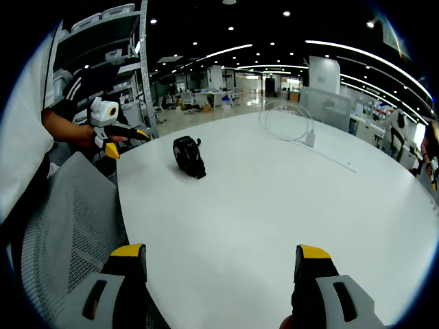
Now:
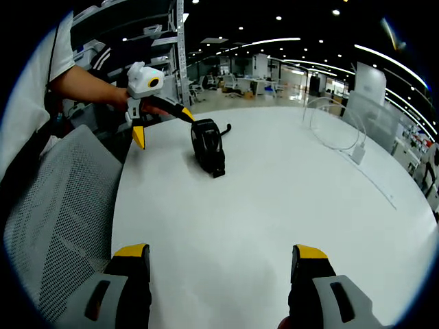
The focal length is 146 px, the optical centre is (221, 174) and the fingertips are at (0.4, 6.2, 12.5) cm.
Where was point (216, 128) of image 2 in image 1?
[193, 142]
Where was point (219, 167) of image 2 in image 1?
[201, 170]
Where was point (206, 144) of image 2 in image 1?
[188, 155]
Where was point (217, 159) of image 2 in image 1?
[198, 165]
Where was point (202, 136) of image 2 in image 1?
[185, 149]
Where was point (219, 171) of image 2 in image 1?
[201, 173]
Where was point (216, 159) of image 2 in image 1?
[197, 165]
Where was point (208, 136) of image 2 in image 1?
[189, 148]
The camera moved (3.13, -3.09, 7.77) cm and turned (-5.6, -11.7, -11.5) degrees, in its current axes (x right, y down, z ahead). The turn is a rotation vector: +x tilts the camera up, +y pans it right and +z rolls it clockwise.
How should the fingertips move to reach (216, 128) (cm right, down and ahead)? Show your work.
In image 1: (193, 142)
Lens distortion: small
Without the rotation = (193, 142) rotated by (5.6, 11.7, 11.5) degrees = (231, 125)
Disparity in x = 231 - 216 = 15 px
Pixels from centre = 231 - 221 = 10 px
Depth = (focal length · move right - pixels from centre · move ahead) / disparity = (146 · 3.13 - 10 · 7.77) / 15 = (456.98 - 77.7) / 15 = 379.28 / 15 = 25.3 cm
Right of the camera ≈ -0.9 cm
Down from the camera ≈ -8.3 cm
From the fingertips = (right, down, depth) - fingertips = (-0.9, -8.3, 25.3) - (0.4, 6.2, 12.5) = (-1.3, -14.5, 12.8) cm
Would the fingertips close on that exact spot? no
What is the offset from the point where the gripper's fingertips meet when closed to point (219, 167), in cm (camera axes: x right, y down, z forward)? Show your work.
In image 1: (201, 170)
Lens distortion: small
Without the rotation = (201, 170) rotated by (5.6, 11.7, 11.5) degrees = (233, 155)
Disparity in x = 233 - 219 = 14 px
Pixels from centre = 233 - 221 = 12 px
Depth = (focal length · move right - pixels from centre · move ahead) / disparity = (146 · 3.13 - 12 · 7.77) / 14 = (456.98 - 93.24) / 14 = 363.74 / 14 = 26.0 cm
Right of the camera = (x - centre x) · depth / focal length = (219 - 221) · 26.0 / 146 = -0.4 cm
Down from the camera = (y - centre y) · depth / focal length = (167 - 174) · 26.0 / 146 = -1.2 cm
From the fingertips = (right, down, depth) - fingertips = (-0.4, -1.2, 26.0) - (0.4, 6.2, 12.5) = (-0.8, -7.4, 13.5) cm
Would the fingertips close on that exact spot? no
